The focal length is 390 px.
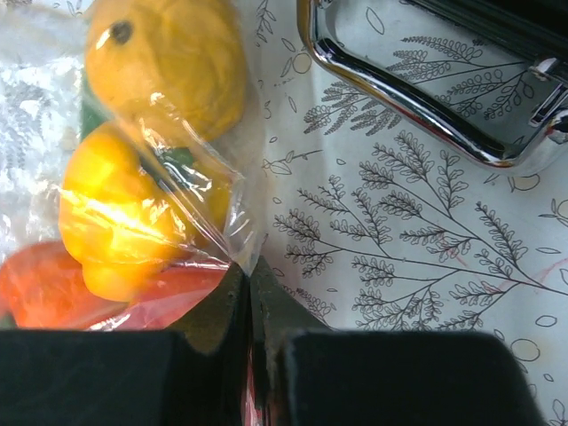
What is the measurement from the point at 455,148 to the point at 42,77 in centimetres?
24.5

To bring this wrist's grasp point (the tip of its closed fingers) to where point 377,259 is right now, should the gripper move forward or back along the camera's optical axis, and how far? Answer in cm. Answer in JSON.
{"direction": "forward", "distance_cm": 2.4}

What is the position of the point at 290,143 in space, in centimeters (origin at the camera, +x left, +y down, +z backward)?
(-0.3, -3.3, -18.5)

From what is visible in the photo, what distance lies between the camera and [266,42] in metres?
0.18

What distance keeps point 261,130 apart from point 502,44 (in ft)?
0.34

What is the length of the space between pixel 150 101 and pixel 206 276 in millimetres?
73

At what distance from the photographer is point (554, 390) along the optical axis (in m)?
0.15

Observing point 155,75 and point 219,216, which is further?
point 219,216

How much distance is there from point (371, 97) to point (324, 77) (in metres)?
0.02

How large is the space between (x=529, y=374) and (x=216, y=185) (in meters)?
0.14

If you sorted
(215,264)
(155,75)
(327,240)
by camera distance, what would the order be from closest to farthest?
1. (155,75)
2. (215,264)
3. (327,240)

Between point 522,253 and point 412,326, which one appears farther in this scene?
point 412,326

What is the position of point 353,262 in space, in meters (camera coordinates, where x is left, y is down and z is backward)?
(-0.031, 0.023, -0.178)

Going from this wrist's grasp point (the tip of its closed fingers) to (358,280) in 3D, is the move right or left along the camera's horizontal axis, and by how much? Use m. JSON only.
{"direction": "right", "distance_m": 0.047}

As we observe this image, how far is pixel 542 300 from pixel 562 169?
47 mm

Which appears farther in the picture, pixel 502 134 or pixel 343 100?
pixel 343 100

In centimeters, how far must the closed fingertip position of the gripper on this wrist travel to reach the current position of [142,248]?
4.8

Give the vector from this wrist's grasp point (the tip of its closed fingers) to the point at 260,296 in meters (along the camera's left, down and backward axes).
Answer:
(-0.007, 0.002, 0.048)

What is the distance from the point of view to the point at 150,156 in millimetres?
154

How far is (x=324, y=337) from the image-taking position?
1.33 inches

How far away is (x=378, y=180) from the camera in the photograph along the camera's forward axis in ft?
0.55

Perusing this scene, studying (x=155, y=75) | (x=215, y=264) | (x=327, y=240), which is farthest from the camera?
(x=327, y=240)

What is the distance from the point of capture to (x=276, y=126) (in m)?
0.19

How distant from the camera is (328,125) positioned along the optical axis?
0.17 m

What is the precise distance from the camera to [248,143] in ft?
0.59

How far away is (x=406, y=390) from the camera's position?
0.03m

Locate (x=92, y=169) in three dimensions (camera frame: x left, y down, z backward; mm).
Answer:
(83, -19, -160)
